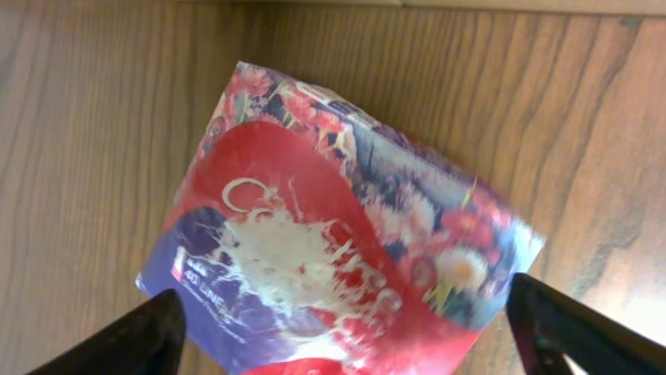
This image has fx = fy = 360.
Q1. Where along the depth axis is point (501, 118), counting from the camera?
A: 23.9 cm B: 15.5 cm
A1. B: 15.5 cm

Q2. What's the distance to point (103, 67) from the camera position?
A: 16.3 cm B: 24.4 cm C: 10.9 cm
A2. B: 24.4 cm

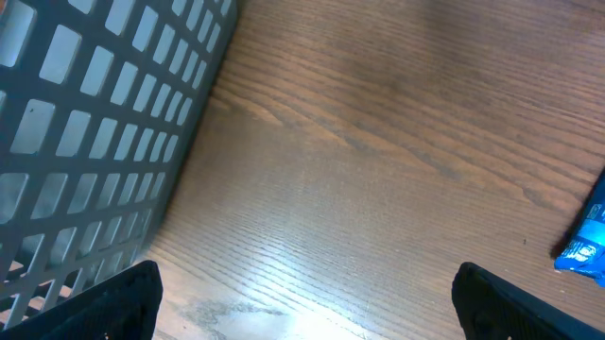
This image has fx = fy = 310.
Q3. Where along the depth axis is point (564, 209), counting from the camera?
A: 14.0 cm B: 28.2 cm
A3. B: 28.2 cm

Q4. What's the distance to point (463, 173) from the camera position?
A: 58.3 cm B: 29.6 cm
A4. B: 29.6 cm

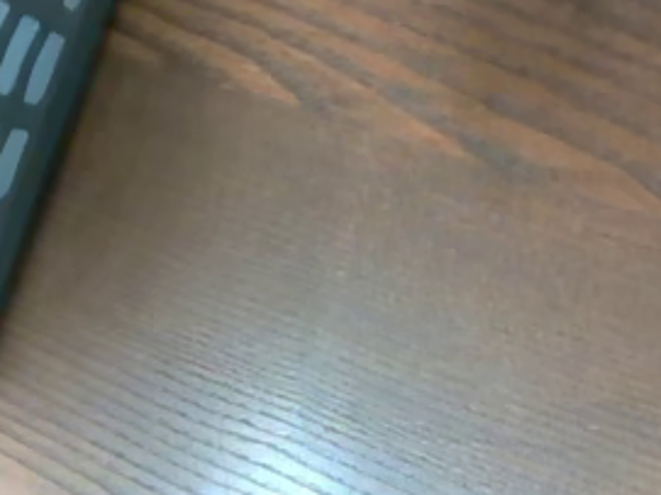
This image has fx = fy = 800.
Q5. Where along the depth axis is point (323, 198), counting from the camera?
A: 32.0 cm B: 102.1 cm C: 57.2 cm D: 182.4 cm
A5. A: 32.0 cm

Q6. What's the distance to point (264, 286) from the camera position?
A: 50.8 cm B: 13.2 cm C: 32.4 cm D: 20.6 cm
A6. C: 32.4 cm

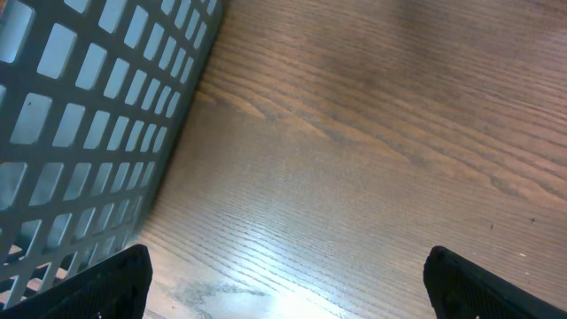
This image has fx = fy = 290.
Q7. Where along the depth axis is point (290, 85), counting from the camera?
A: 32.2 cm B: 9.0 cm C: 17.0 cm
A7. A: 32.2 cm

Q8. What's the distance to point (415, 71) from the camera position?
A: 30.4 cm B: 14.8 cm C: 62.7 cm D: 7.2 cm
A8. A: 30.4 cm

